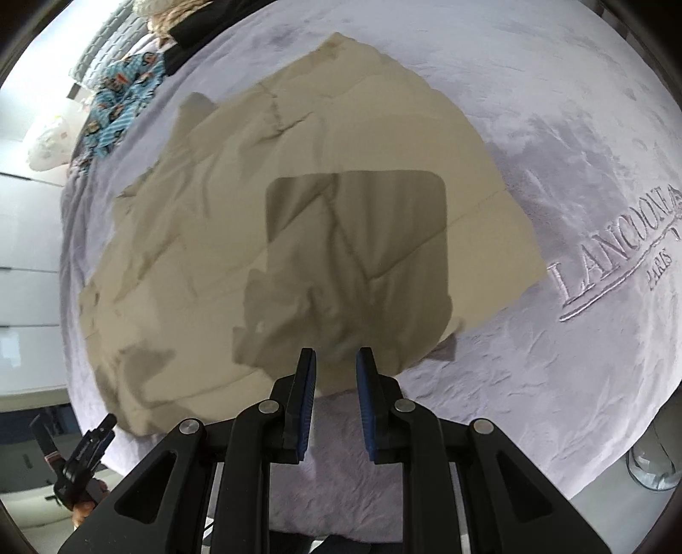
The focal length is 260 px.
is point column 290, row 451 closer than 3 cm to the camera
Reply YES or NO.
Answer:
NO
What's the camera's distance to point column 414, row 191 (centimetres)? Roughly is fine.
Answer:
14 cm
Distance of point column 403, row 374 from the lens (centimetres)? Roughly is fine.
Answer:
14 cm
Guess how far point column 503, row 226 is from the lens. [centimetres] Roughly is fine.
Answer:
12 cm
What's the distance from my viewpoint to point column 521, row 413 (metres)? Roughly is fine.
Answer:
0.11 m
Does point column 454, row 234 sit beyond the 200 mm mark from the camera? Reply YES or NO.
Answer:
NO
